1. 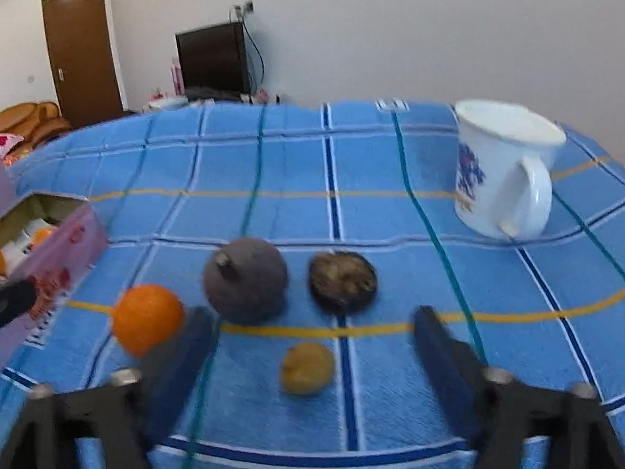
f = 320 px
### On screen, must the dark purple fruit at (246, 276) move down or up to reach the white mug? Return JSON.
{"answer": "up"}

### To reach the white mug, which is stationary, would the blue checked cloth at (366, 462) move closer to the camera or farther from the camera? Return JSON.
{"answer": "farther"}

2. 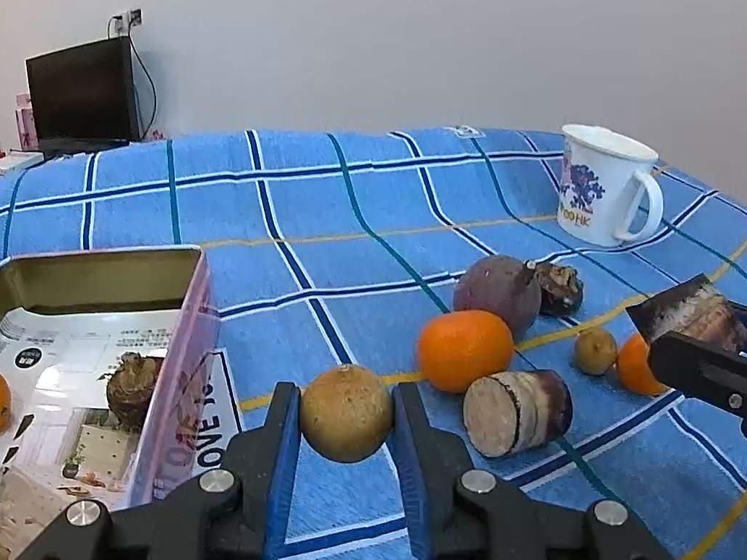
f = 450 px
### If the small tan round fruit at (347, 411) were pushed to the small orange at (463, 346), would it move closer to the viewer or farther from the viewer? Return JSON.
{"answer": "farther"}

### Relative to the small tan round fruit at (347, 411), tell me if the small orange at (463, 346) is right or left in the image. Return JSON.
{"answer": "right"}

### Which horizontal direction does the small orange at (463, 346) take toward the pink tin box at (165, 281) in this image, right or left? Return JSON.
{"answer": "left"}

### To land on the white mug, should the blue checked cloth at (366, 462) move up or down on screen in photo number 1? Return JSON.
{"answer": "up"}

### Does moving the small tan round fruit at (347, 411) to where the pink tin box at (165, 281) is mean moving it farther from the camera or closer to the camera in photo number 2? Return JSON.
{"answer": "farther"}

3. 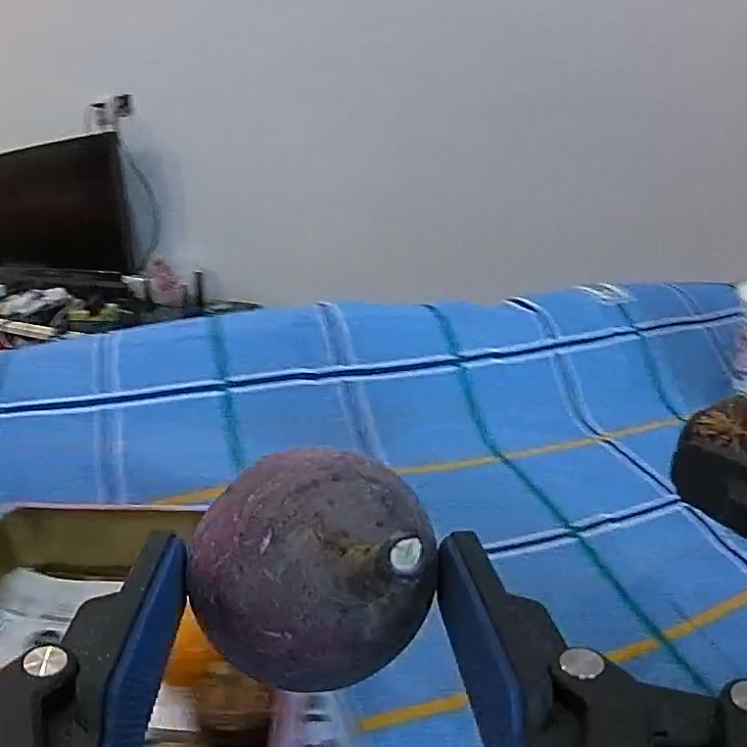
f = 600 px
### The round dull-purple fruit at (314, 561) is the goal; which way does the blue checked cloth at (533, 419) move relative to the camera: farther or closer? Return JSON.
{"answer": "closer"}

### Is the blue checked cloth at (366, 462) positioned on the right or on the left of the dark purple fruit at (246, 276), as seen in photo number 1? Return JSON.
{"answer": "right"}

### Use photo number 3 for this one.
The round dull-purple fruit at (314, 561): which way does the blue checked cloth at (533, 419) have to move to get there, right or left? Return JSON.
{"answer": "left"}

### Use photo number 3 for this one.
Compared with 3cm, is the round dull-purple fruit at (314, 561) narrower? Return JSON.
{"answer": false}

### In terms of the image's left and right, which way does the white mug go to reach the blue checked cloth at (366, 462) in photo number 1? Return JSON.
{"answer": "left"}

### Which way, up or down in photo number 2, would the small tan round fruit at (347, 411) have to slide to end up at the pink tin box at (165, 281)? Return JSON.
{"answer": "up"}

